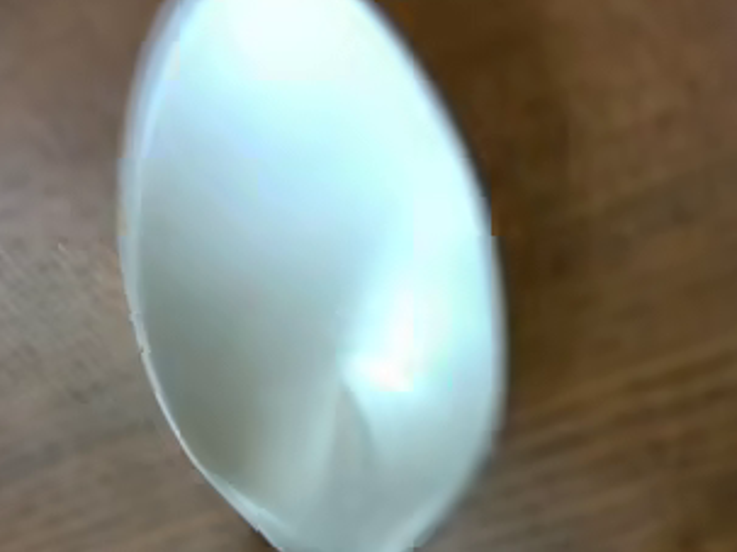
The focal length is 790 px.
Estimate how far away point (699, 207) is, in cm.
8.0
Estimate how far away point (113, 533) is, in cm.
10.8
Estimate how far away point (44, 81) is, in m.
0.09
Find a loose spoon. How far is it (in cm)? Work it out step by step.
Location: (319, 290)
Opposite edges: (159, 404), (503, 338)
Apparent size = √((503 − 159)² + (404 − 338)²) = 350 px
Real size ≈ 3.8 cm
Distance from the camera = focal length × real size ÷ apparent size = 790 × 3.8 ÷ 350 = 8.6 cm
